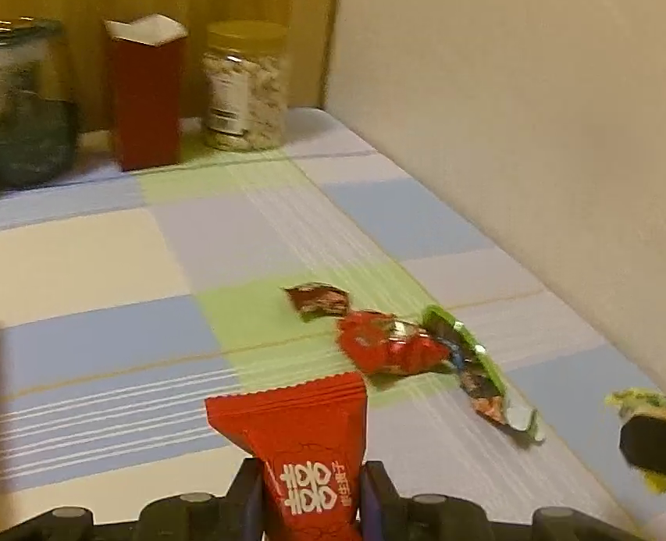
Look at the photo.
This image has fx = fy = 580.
**For the log: distance between the yellow lid at pixel <247, 36> and the red carton at pixel <144, 95>?**
132 mm

**Tell me how far into the scene the red snack packet at pixel <303, 461> sits, measured from the camera.**
138 mm

**What is the distance between the red snack packet at pixel <303, 461> and point <128, 56>, measured point to point?**
492 mm

**Which is nearest the camera out of point <426, 349> and the yellow lid at pixel <247, 36>?**
point <426, 349>

